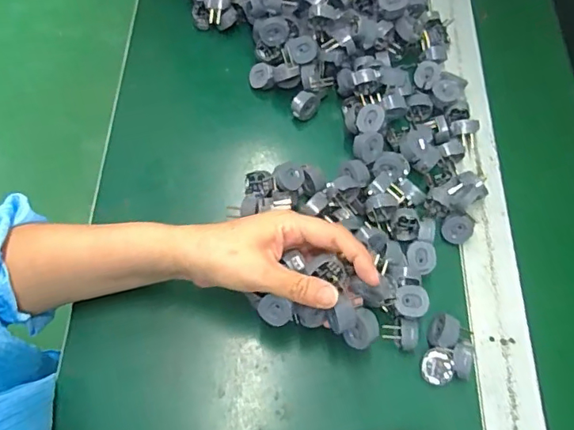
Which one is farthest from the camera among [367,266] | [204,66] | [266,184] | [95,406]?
[204,66]

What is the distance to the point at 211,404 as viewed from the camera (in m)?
0.40

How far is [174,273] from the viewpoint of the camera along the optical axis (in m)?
0.39

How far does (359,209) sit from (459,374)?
16.2cm

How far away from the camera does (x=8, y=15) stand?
1495 millimetres

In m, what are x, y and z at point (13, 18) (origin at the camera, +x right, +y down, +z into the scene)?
(-0.825, -0.594, 1.499)

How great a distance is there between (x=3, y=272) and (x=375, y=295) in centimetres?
27.4

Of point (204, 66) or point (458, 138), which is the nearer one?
point (458, 138)

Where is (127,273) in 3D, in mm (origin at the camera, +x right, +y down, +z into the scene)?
(-122, 45, 381)

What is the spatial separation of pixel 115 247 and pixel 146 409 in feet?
0.44

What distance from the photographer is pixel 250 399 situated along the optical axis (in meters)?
0.41

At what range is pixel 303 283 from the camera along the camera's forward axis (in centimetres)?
35.5

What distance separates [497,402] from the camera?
416mm

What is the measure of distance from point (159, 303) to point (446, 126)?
1.072ft

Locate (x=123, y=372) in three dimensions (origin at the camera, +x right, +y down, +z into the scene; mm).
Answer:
(-135, 130, 410)

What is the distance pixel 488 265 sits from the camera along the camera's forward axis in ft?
1.54

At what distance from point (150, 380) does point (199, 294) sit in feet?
0.27

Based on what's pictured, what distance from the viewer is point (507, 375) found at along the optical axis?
42.7 cm

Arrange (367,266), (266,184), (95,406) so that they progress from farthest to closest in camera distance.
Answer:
(266,184) > (95,406) > (367,266)

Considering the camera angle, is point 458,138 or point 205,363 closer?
point 205,363

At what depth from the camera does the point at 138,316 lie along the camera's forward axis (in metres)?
0.43

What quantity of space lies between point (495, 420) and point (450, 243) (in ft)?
0.51

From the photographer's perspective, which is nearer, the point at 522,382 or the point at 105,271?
the point at 105,271
